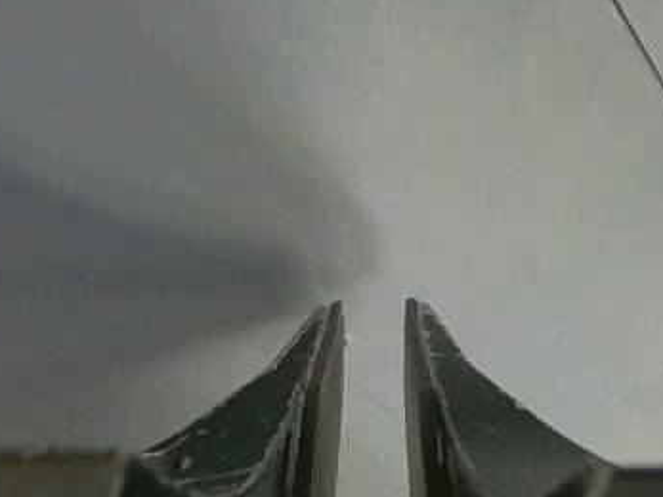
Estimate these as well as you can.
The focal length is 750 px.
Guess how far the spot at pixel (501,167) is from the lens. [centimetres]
16.8

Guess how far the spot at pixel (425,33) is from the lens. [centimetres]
14.7

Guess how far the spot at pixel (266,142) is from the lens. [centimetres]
14.3

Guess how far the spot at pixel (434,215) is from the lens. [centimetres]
16.6

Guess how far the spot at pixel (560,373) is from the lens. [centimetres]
20.5

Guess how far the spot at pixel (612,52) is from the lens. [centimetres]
16.7

